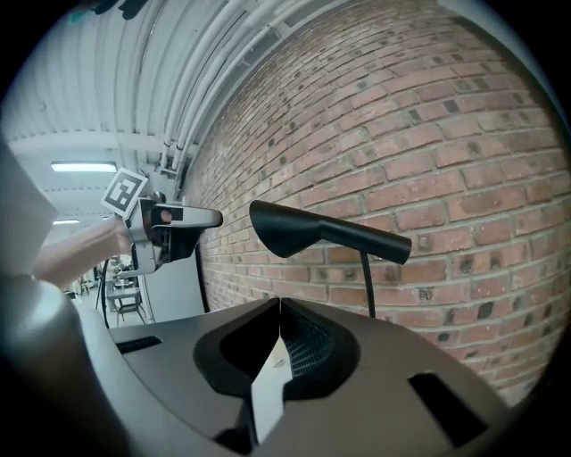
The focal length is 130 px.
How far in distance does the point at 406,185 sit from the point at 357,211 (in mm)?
131

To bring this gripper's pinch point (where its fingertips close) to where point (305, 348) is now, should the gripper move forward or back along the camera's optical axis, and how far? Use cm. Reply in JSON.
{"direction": "back", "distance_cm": 3.3}

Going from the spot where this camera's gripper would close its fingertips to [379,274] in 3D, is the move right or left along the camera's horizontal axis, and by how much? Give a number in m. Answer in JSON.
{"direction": "right", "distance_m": 0.235}

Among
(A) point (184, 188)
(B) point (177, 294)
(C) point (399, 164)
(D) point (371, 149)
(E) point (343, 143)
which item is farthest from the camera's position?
(A) point (184, 188)

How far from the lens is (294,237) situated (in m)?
0.244

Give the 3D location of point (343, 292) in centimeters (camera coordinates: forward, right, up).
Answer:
(33.4, 16.4, -17.0)

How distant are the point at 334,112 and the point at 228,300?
1116mm

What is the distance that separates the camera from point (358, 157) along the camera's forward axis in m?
0.299

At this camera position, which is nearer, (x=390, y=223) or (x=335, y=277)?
(x=390, y=223)

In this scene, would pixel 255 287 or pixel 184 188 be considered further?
pixel 184 188

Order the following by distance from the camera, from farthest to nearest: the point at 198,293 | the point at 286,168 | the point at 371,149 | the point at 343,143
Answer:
the point at 198,293 → the point at 286,168 → the point at 343,143 → the point at 371,149

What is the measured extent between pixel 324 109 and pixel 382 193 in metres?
0.333

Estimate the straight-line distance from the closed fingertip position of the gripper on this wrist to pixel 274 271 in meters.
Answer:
0.425

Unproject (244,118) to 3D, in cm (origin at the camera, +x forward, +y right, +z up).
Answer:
(66.0, -23.7, 67.6)

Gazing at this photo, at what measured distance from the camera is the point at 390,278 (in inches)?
10.15

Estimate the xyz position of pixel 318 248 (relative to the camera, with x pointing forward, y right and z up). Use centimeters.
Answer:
(38.9, 10.0, -5.4)

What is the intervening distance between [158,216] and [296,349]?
0.779 feet

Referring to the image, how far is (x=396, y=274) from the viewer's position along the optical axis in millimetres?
249

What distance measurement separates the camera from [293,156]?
1.442 feet

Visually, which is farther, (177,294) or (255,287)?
(177,294)

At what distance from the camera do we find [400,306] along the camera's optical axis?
0.236m

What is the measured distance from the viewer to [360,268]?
0.307 meters

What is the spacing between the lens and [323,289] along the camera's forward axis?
0.376 metres

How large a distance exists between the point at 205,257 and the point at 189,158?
1.616 m

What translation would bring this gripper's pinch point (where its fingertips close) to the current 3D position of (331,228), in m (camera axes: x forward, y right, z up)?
(0.120, 0.089, 0.055)

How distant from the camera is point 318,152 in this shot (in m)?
0.375

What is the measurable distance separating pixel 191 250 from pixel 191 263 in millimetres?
1156
